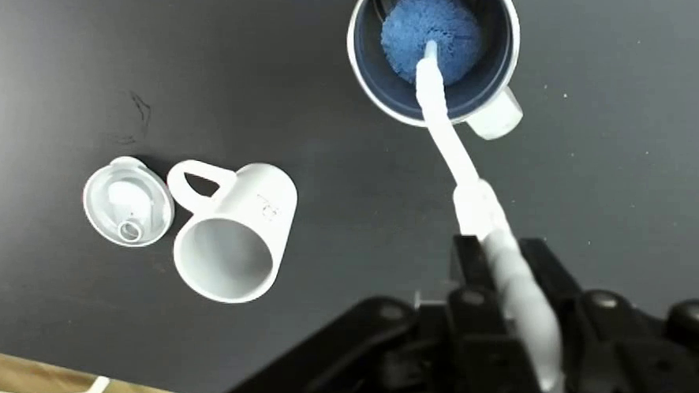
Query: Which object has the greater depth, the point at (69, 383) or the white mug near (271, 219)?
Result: the point at (69, 383)
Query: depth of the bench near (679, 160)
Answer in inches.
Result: 20.8in
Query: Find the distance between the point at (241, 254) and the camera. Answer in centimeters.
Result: 53.4cm
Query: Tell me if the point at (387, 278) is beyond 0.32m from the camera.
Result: yep
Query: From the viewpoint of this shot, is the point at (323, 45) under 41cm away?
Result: nope
